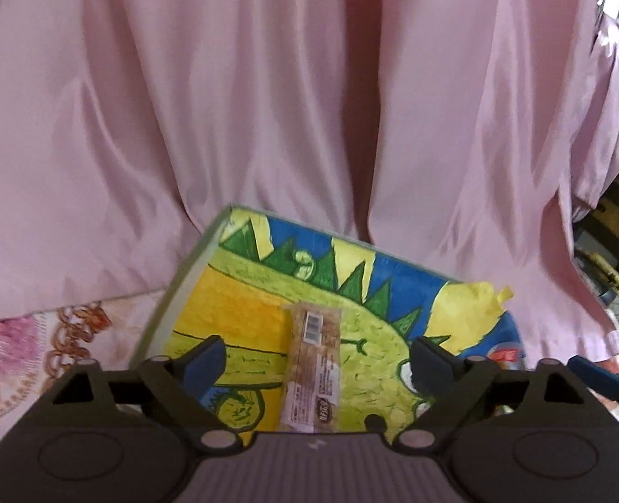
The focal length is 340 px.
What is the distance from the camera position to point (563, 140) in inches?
14.19

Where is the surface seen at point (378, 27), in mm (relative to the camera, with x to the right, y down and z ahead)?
(69, -234, 291)

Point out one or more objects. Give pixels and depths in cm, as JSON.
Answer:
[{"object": "box", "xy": [243, 289], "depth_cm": 31.4}, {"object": "plain pink curtain", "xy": [270, 79], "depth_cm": 30.9}]

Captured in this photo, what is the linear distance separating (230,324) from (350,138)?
0.798ft

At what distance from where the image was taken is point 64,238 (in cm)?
26.6

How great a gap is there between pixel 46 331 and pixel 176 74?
0.776 ft

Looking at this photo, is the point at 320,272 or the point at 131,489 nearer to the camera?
the point at 131,489

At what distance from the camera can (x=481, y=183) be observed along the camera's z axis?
15.61 inches

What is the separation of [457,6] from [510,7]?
0.126 meters

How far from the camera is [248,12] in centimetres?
25.5

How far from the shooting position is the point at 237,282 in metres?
0.319

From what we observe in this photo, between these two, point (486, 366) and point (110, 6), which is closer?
point (486, 366)

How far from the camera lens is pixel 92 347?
0.211m

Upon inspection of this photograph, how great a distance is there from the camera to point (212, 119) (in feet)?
0.980

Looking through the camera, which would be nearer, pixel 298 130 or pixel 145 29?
pixel 145 29

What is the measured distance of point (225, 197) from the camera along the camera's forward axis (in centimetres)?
36.1

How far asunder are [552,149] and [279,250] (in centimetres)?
39.9

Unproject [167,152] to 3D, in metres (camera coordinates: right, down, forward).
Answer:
(-0.142, -0.099, 0.308)
